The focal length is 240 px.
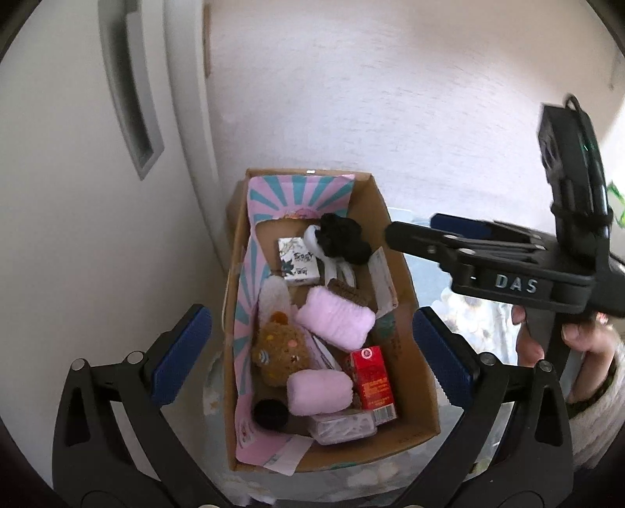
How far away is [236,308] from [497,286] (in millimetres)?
222

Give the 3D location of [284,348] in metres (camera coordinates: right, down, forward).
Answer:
(-0.034, 0.110, 0.267)

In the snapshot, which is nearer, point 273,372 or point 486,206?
point 273,372

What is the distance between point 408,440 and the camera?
0.183 m

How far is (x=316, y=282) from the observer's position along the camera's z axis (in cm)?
36.3

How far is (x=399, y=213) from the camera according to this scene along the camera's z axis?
1.413ft

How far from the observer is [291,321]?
0.309 meters

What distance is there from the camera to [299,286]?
0.362 meters

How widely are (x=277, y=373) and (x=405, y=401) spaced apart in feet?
0.524

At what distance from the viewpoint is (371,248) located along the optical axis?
0.344m

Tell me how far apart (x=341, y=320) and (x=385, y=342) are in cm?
6.7

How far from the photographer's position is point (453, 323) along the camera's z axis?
0.355 meters

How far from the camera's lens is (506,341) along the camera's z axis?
338mm

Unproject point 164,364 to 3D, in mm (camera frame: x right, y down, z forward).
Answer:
(-50, 37, 63)

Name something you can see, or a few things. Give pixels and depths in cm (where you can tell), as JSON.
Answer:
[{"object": "white printed carton", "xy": [299, 262], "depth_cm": 36.6}, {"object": "recessed handle", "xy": [129, 98]}, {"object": "cardboard box", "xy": [422, 391], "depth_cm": 21.3}, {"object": "fluffy sleeve", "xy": [600, 426]}, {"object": "red carton", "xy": [371, 379], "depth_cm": 24.7}, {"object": "brown plush bear", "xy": [281, 352], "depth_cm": 26.5}]

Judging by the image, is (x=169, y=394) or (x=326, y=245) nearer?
(x=169, y=394)

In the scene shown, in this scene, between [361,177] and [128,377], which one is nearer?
[128,377]

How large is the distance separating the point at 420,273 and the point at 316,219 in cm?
21.3
